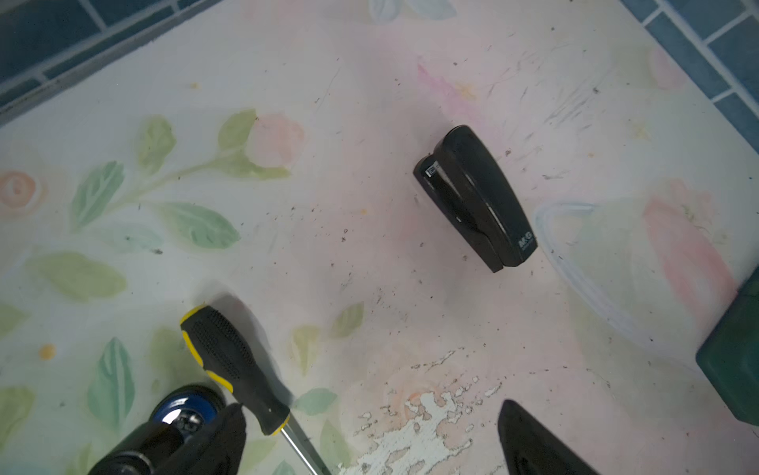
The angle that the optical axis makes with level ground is 71 degrees.
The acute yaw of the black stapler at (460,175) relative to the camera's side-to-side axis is 49 degrees.
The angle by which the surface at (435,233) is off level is 0 degrees.
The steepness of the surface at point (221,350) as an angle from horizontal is 17 degrees.
